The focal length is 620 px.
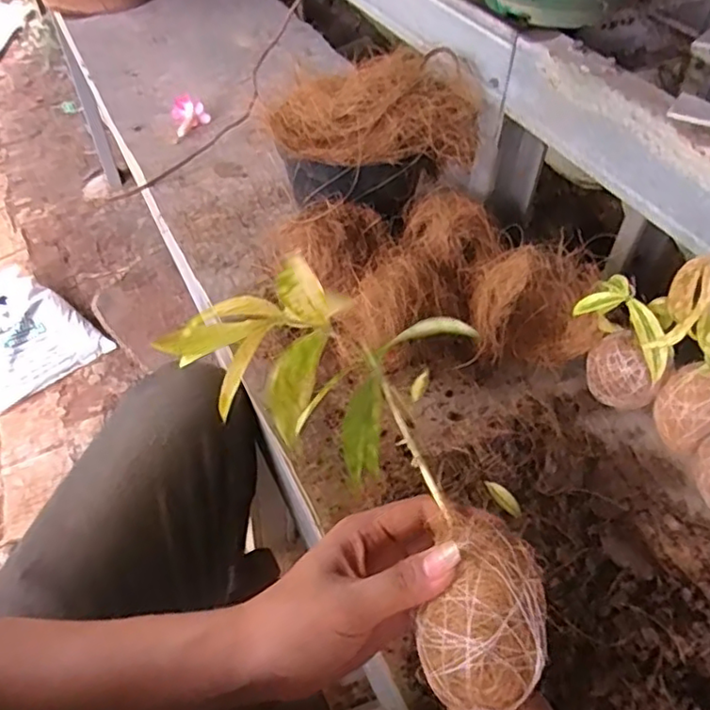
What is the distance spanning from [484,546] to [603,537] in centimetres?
22.6

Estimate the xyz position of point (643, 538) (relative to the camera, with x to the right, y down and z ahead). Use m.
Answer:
(0.227, 0.144, 0.487)

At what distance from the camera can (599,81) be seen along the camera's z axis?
50.6cm

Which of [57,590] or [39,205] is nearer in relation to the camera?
[57,590]

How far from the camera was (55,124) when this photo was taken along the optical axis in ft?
7.393

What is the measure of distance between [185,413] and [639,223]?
0.708m

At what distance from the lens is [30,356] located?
54.56 inches

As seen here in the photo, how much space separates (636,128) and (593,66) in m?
0.071

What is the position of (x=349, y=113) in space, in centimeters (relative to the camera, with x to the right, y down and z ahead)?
(-0.5, -23.9, 61.4)

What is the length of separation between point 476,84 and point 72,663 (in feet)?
1.948

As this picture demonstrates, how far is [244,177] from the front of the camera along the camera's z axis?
2.799ft

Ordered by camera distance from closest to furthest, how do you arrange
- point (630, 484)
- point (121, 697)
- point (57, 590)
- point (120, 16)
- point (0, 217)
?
1. point (121, 697)
2. point (57, 590)
3. point (630, 484)
4. point (120, 16)
5. point (0, 217)

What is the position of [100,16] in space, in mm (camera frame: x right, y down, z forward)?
(-509, -676, 1238)

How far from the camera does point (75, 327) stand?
1.449m

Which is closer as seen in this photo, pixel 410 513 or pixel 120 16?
pixel 410 513

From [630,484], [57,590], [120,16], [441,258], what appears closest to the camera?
[57,590]

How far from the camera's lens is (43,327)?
1.422 m

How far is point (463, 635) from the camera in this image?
28.0 centimetres

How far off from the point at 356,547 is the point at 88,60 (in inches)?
46.50

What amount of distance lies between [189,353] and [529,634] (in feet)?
0.765

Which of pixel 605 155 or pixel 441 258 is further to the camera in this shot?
pixel 441 258

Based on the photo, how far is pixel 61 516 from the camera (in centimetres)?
48.5

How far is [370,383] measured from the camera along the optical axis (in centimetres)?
37.2
